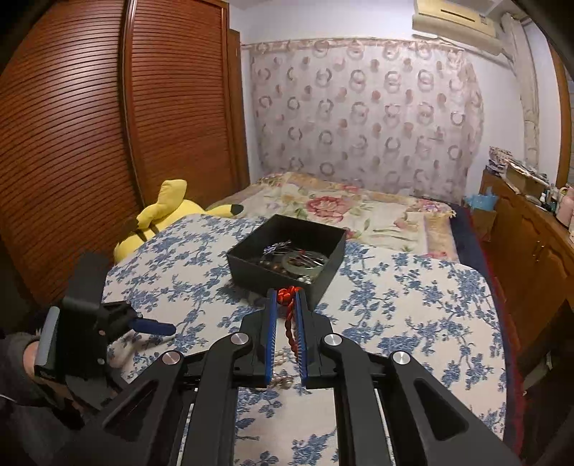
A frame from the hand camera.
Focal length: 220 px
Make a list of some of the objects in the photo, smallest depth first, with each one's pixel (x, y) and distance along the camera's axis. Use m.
- floral blanket: [442, 313], 0.237 m
- black box: [328, 240], 0.341 m
- yellow plush toy: [170, 205], 0.724 m
- floral blanket: [403, 223], 1.013 m
- patterned curtain: [401, 117], 1.548 m

